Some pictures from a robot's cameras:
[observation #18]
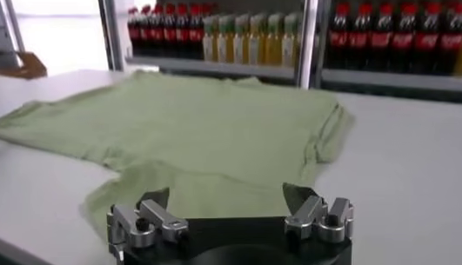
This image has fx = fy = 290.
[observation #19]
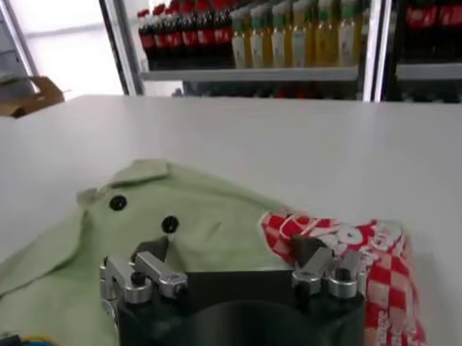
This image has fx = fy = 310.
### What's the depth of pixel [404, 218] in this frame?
Depth: 0.260 metres.

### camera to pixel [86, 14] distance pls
Roughly 2.181 metres.

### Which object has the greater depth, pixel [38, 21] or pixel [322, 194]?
The farther one is pixel [38, 21].

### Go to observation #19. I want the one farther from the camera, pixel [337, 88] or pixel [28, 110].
Pixel [28, 110] is the farther one.

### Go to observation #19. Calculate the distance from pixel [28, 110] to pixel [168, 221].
It comes to 2.616 metres.

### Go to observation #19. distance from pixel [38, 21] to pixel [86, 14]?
roughly 0.557 metres

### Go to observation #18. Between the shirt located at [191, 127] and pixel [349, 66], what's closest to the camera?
The shirt located at [191, 127] is the nearer one.

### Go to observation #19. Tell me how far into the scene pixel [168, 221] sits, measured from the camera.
The depth is 0.275 metres.

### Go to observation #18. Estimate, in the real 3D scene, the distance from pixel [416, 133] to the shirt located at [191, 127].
Around 0.364 metres, point to point.

